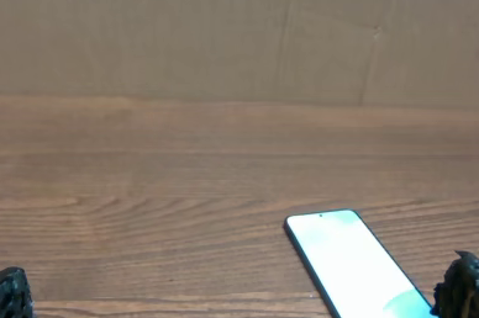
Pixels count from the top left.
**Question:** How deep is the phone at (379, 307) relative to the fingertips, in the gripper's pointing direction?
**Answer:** 141 millimeters from the fingertips.

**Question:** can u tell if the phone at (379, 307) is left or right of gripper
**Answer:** Right, as far as I can tell.

